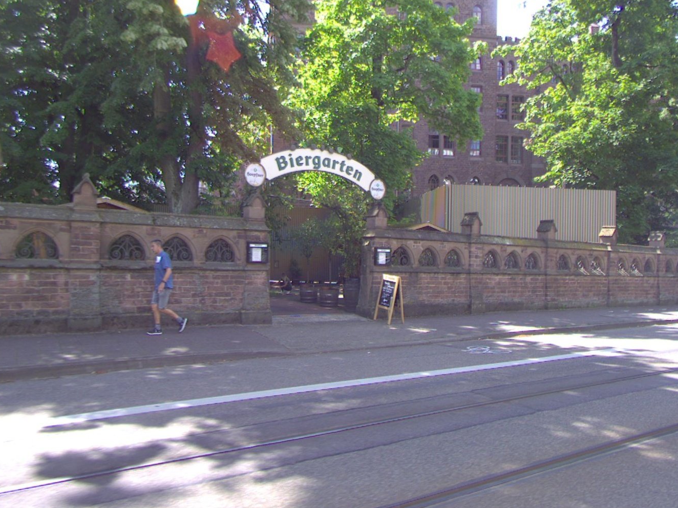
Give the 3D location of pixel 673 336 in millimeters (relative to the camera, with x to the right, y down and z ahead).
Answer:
(7213, 1715, 11348)

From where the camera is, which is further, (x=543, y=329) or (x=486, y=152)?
(x=486, y=152)

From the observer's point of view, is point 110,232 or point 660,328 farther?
point 660,328

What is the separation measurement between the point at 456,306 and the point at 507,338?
159 inches

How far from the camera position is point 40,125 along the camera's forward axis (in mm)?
13424

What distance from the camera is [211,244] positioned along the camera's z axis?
35.8 ft

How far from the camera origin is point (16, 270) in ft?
28.5

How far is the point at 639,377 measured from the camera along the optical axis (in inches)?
275

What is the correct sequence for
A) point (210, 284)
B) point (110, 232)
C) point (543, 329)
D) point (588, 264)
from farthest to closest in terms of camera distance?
point (588, 264) → point (543, 329) → point (210, 284) → point (110, 232)

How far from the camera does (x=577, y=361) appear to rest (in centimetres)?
812

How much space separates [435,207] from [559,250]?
5652 mm

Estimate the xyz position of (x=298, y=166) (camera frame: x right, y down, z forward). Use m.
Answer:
(-0.98, -2.03, 12.07)

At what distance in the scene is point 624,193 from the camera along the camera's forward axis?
75.6ft

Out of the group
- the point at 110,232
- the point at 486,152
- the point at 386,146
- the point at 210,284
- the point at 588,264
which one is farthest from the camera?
the point at 486,152

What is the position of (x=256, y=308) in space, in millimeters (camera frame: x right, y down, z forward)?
(-1837, 1152, 11093)

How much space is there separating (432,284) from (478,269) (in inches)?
71.5

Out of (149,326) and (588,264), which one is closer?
(149,326)

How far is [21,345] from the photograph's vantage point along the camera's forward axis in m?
7.59

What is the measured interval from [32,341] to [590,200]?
21.2 metres

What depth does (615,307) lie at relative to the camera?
17.5 m

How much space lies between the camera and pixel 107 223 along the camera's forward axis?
9568 millimetres

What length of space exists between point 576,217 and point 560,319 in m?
9.77

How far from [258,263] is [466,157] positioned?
33.8m
